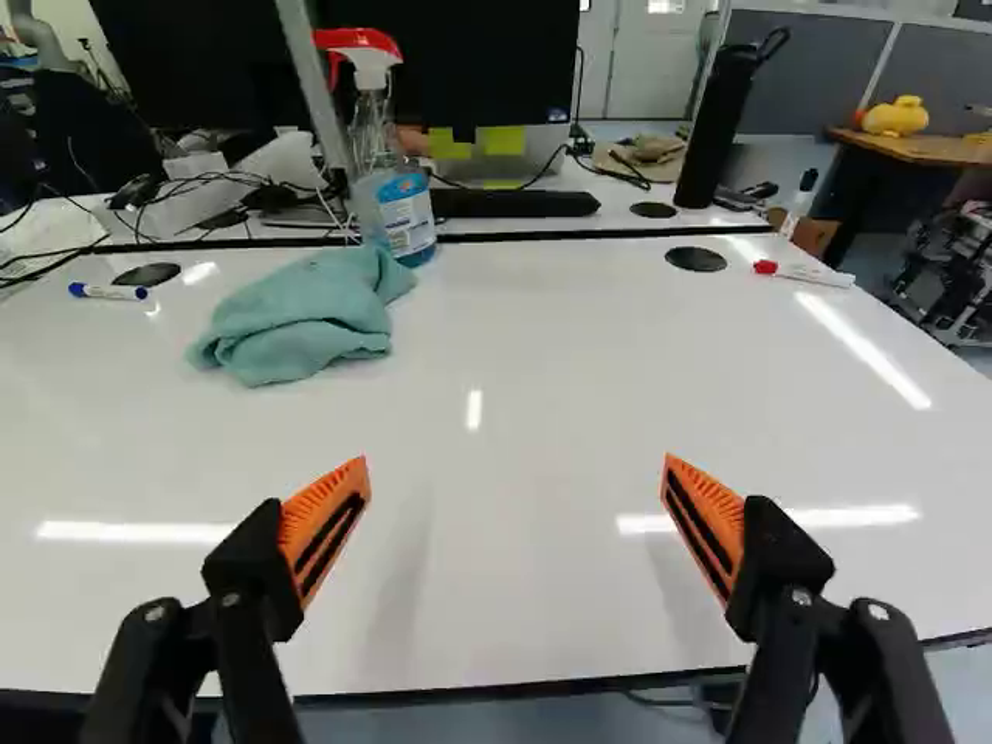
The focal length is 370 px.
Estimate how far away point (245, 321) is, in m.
0.362
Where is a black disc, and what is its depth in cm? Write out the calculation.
Location: (687, 256)
Endpoints: (665, 255), (725, 262)
Size in pixels = sqrt((725 - 665)^2 + (262 - 255)^2) = 60 px
True size ≈ 8.8 cm
Depth = focal length * true size / size in pixels = 370 * 8.8 / 60 = 54.3 cm
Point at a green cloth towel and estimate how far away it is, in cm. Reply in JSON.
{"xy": [315, 313], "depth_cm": 36.9}
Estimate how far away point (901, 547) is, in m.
0.233
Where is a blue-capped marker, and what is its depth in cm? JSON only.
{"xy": [90, 287], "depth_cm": 48.6}
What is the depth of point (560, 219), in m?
0.698
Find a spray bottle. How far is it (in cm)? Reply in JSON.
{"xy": [391, 197], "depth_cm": 48.6}
